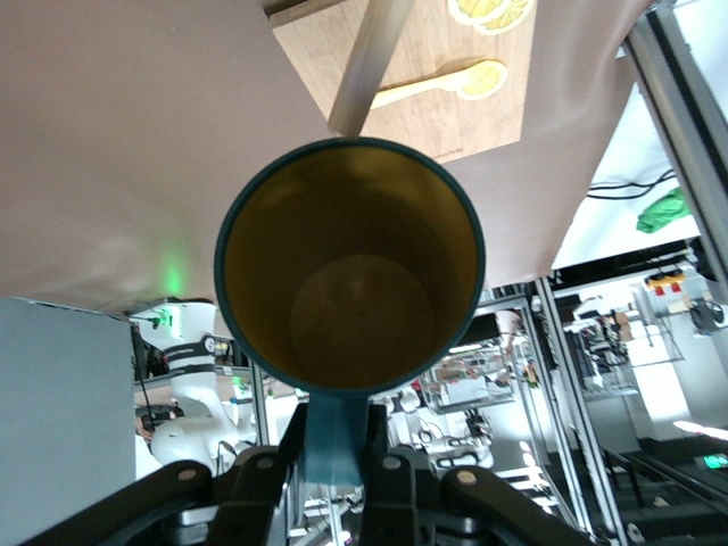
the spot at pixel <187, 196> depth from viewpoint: 65.5cm
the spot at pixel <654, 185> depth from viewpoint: 92.7cm
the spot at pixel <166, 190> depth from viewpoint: 63.2cm
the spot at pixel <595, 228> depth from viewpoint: 121.1cm
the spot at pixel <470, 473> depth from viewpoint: 11.1cm
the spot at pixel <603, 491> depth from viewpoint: 138.1cm
